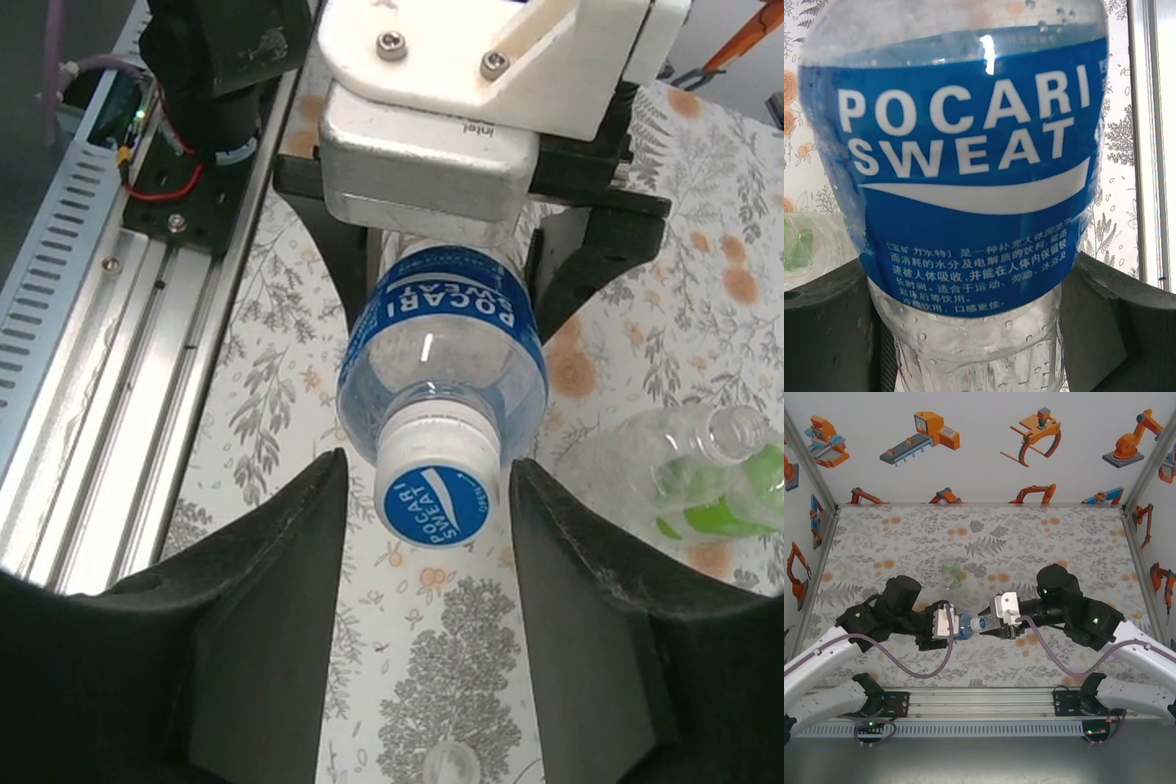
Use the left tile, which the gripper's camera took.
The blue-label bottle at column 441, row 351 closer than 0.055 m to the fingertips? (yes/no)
Yes.

